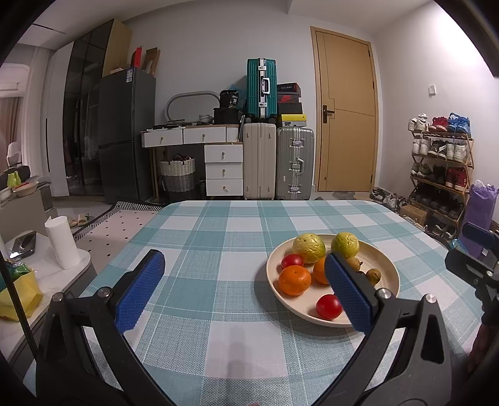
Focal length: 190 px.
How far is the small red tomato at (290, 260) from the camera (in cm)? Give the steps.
Actual span ≈ 3.6 cm
Edge pixels: (280, 262), (302, 259)
Apparent span = sqrt((302 - 280)^2 + (262 - 259)^2) = 22 px
Depth = focal length * actual span / apparent span = 190 * 3.6 / 22 = 31.1 cm
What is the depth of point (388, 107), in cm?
213.3
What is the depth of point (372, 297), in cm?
6.0
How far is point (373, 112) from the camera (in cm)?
230.9
